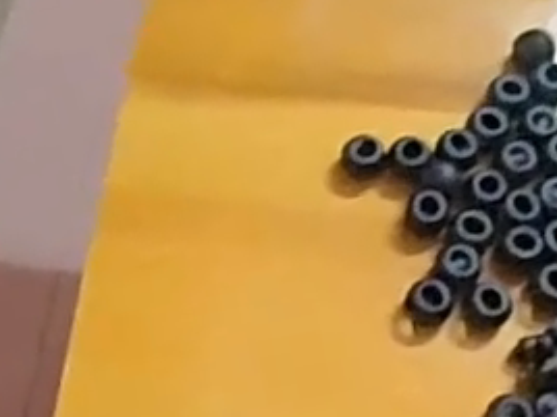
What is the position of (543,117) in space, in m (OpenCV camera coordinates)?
(0.093, -0.032, 0.441)

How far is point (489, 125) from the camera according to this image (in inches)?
17.29

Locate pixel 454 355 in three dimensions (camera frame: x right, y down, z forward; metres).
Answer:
(0.058, 0.049, 0.414)

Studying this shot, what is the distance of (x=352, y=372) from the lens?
41.1cm

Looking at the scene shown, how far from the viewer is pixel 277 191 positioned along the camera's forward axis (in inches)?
17.01

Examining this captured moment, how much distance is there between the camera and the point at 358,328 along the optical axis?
1.365 ft

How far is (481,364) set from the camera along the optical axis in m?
0.412

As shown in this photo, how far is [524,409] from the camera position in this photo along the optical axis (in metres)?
0.396

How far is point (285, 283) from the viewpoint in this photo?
1.380 ft

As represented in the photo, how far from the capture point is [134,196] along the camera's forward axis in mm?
423

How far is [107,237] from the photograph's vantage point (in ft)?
1.362

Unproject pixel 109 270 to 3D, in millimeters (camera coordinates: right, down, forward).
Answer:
(-56, 21, 412)
